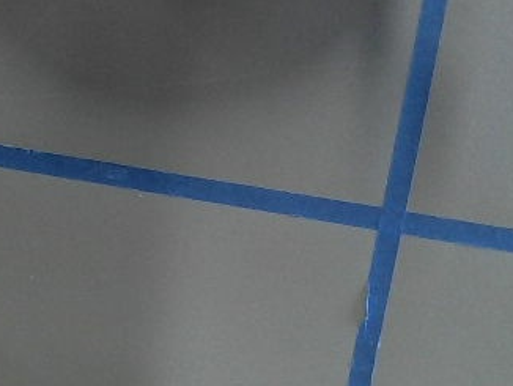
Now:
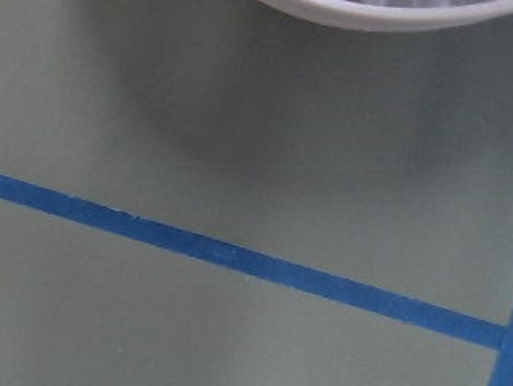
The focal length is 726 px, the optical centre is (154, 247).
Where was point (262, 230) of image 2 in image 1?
[148, 148]
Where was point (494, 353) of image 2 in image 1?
[373, 233]
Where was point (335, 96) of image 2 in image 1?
[200, 13]
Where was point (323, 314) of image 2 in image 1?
[215, 218]
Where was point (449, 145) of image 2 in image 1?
[309, 45]
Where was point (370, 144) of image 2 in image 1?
[237, 53]
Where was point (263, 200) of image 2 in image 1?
[146, 120]
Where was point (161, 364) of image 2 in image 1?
[72, 285]
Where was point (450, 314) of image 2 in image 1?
[330, 202]
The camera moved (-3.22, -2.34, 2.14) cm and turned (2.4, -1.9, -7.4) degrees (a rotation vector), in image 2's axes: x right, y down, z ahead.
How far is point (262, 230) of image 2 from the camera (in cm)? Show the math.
Same point in image 1: (148, 148)
Lens distortion: small
Corrected for the turn = (148, 148) rotated by (-2.4, 1.9, 7.4) degrees = (183, 180)
Shift in x = 183 - 262 = -79 px
Pixels from centre = 183 - 154 = 29 px
Depth = (focal length * move right - pixels from centre * move ahead) / shift = (726 * (-3.22) - 29 * 2.14) / (-79) = (-2337.72 - 62.06) / (-79) = -2399.78 / (-79) = 30.4 cm
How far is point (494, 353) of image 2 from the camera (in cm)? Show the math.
Same point in image 1: (373, 233)
Lens distortion: small
Corrected for the turn = (373, 233) rotated by (-2.4, 1.9, 7.4) degrees = (398, 294)
Shift in x = 398 - 494 = -96 px
Pixels from centre = 398 - 154 = 244 px
Depth = (focal length * move right - pixels from centre * move ahead) / shift = (726 * (-3.22) - 244 * 2.14) / (-96) = (-2337.72 - 522.16) / (-96) = -2859.88 / (-96) = 29.8 cm
